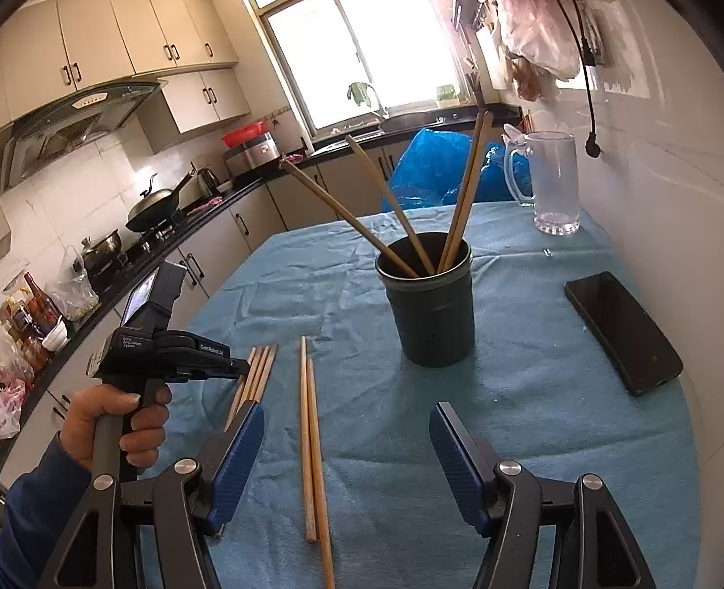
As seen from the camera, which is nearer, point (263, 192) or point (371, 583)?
point (371, 583)

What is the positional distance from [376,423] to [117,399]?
0.702ft

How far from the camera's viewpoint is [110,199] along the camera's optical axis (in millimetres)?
1182

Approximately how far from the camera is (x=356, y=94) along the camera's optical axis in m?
1.537

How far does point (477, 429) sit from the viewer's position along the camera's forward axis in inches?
8.16

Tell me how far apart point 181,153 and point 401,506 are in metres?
2.234

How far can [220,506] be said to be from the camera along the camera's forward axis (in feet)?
0.192

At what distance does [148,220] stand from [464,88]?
76.28 inches

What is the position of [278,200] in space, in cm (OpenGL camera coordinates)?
(-49.1, 57.5, -172.1)

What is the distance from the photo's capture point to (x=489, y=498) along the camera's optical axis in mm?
63

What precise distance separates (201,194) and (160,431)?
2002 mm

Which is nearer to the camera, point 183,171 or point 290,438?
point 290,438

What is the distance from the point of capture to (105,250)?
2.958 ft

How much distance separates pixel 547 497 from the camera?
6.1cm

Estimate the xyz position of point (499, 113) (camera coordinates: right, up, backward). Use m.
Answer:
(0.701, 0.934, -1.230)

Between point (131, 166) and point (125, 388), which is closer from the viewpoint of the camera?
point (125, 388)

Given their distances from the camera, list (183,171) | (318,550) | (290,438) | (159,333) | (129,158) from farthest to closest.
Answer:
(183,171)
(129,158)
(290,438)
(159,333)
(318,550)

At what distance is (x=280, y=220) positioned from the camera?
1785 millimetres

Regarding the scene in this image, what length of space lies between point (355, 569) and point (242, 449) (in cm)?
14.6

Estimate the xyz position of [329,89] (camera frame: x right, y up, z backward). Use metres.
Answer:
(-0.205, 1.472, -1.810)

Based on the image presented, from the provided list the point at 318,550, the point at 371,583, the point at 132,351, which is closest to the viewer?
the point at 371,583

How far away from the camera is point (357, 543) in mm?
156

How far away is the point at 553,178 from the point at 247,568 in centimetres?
56.2
